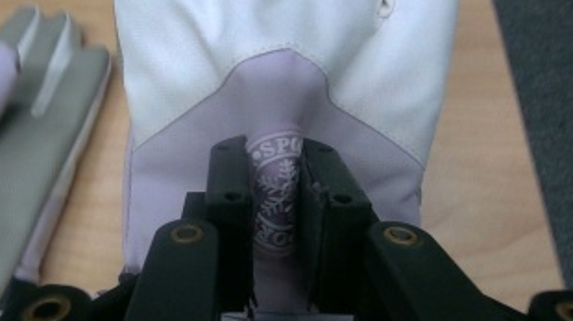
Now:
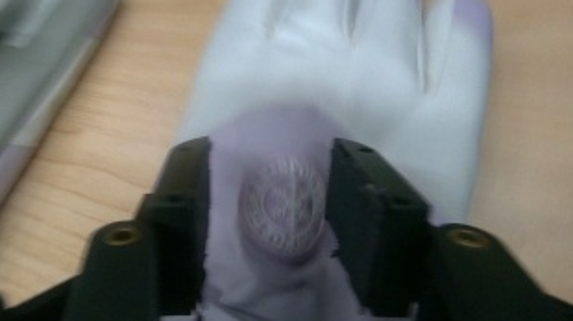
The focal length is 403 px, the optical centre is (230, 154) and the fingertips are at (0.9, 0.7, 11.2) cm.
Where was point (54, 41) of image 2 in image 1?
[70, 107]
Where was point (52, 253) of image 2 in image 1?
[99, 280]
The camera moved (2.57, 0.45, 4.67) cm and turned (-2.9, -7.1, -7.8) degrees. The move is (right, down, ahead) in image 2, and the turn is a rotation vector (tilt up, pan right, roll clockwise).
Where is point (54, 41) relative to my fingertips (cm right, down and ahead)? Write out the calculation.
In image 1: (70, 107)
Lens distortion: small
With the camera's turn undone = (70, 107) rotated by (2.9, 7.1, 7.8) degrees = (133, 71)
Parallax in x = 133 - 54 = 79 px
Pixels from centre = 133 - 230 = -97 px
Depth = (focal length × move right - pixels from centre × move ahead) / parallax = (403 × 2.57 - (-97) × 4.67) / 79 = (1035.71 - (-452.99)) / 79 = 1488.7 / 79 = 18.8 cm
Right of the camera = (x - centre x) × depth / focal length = (54 - 230) × 18.8 / 403 = -8.2 cm
Down from the camera = (y - centre y) × depth / focal length = (41 - 154) × 18.8 / 403 = -5.3 cm
Offset = (right, down, depth) - fingertips = (-8.2, -5.3, 18.8) - (0.9, 0.7, 11.2) = (-9.1, -6.0, 7.6) cm
Would the fingertips close on that exact spot? no
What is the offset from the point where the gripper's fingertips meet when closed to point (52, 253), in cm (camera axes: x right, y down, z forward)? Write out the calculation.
In image 1: (99, 280)
Lens distortion: small
With the camera's turn undone = (99, 280) rotated by (2.9, 7.1, 7.8) degrees = (140, 240)
Parallax in x = 140 - 52 = 88 px
Pixels from centre = 140 - 230 = -90 px
Depth = (focal length × move right - pixels from centre × move ahead) / parallax = (403 × 2.57 - (-90) × 4.67) / 88 = (1035.71 - (-420.3)) / 88 = 1456.01 / 88 = 16.5 cm
Right of the camera = (x - centre x) × depth / focal length = (52 - 230) × 16.5 / 403 = -7.3 cm
Down from the camera = (y - centre y) × depth / focal length = (253 - 154) × 16.5 / 403 = 4.1 cm
Offset = (right, down, depth) - fingertips = (-7.3, 4.1, 16.5) - (0.9, 0.7, 11.2) = (-8.2, 3.4, 5.3) cm
Would the fingertips close on that exact spot? no
